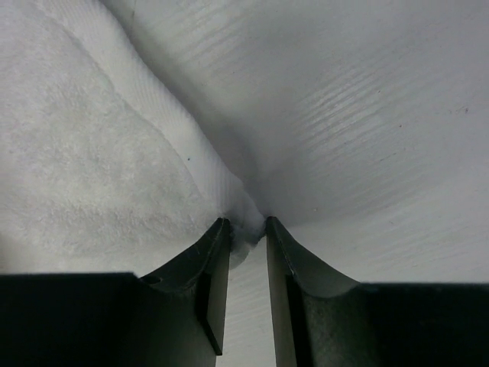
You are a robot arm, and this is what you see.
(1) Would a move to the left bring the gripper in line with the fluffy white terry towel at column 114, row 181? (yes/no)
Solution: yes
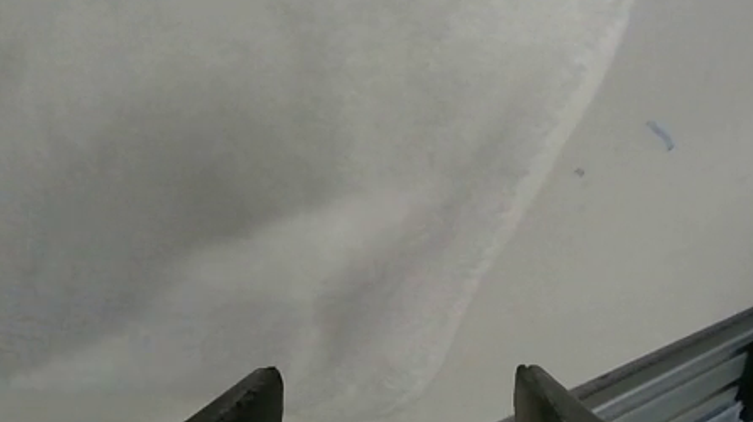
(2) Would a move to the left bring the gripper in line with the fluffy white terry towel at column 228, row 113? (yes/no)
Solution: yes
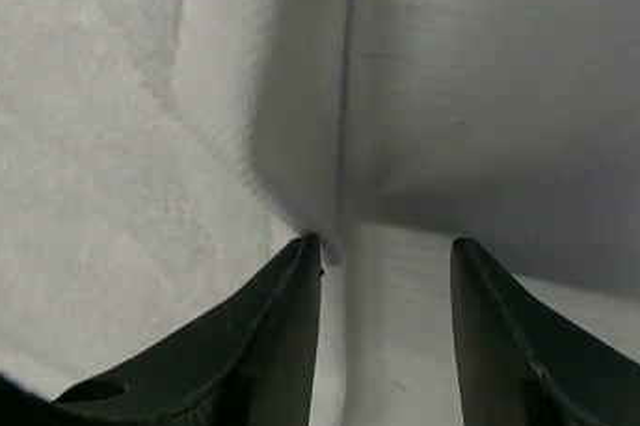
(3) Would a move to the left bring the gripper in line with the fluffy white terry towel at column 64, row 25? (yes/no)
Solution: yes
